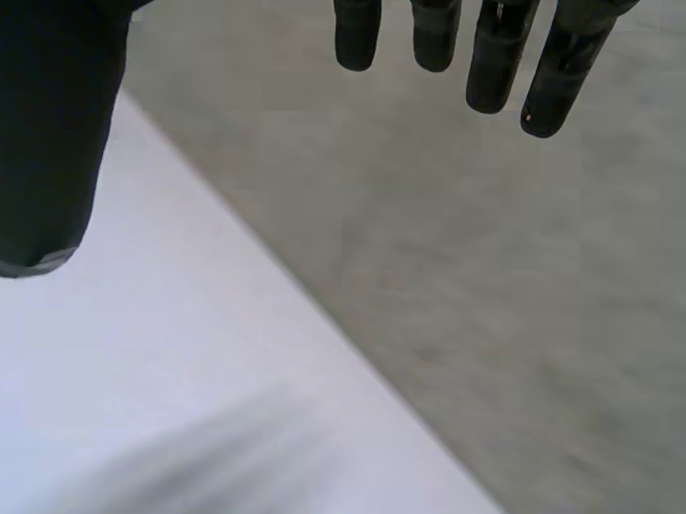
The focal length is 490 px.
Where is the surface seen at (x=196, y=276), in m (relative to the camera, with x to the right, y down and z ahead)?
(-0.161, 0.021, 0.538)

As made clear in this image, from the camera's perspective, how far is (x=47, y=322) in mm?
356

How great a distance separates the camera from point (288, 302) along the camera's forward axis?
2.102 ft

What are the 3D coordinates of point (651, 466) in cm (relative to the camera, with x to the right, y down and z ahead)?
(32.5, 22.1, 52.0)

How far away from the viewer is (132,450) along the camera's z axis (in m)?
0.33

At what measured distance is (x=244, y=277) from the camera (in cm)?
61.0

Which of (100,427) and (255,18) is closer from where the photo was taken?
(100,427)

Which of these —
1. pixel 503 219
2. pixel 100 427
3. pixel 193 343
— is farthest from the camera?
pixel 503 219

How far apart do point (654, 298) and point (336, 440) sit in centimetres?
36.2

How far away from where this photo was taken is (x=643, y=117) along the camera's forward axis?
51.8 cm

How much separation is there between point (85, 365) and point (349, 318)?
0.37 meters

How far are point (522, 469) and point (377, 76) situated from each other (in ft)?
1.70

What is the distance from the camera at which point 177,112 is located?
2.594ft

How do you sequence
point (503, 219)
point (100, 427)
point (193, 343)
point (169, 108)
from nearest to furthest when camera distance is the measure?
point (100, 427), point (193, 343), point (503, 219), point (169, 108)

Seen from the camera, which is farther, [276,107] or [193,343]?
[276,107]

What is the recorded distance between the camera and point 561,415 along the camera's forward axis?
55.6 centimetres

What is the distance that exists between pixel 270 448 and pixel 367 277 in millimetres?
295

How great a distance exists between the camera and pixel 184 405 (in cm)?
38.1

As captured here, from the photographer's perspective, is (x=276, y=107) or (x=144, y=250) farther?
(x=276, y=107)

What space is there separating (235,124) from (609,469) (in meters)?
0.66

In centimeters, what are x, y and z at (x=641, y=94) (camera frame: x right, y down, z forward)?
(31.9, -17.3, 51.8)

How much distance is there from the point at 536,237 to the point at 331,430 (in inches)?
12.34

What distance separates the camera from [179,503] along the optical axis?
31.9cm
